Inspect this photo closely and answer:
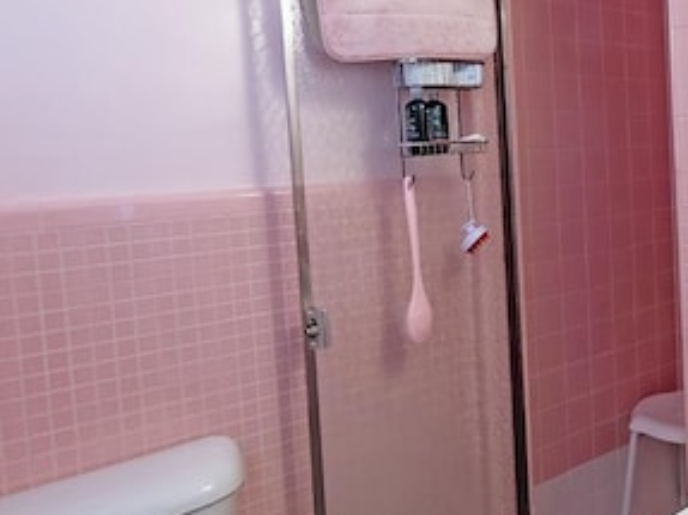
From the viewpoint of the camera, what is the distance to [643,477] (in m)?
2.01

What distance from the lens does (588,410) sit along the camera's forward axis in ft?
6.47

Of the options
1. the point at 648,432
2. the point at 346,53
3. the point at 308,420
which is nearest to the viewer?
the point at 346,53

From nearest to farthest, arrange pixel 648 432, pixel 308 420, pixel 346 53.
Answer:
1. pixel 346 53
2. pixel 308 420
3. pixel 648 432

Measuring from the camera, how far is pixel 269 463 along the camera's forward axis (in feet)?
5.00

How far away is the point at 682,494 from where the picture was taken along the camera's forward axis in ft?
6.61

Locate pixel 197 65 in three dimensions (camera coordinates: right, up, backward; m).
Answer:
(-0.29, 0.41, -1.39)

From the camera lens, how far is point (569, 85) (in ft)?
6.03

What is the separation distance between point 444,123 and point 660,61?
112 centimetres

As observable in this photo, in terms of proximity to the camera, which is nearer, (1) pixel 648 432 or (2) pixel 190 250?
(2) pixel 190 250

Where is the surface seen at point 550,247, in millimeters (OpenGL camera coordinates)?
(646, 29, -1844)

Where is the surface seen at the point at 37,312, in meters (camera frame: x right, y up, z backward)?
(-0.54, -0.09, -1.34)

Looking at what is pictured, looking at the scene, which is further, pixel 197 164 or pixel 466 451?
pixel 466 451

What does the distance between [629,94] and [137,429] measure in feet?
5.66

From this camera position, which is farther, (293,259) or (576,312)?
(576,312)

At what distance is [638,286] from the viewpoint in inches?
80.3

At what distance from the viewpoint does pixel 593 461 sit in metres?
2.00

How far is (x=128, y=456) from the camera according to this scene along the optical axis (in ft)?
4.63

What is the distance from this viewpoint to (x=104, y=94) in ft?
4.39

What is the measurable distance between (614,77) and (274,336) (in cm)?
138

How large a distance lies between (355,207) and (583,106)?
3.00 feet

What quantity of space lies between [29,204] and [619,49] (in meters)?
1.71

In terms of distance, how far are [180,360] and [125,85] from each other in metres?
0.57
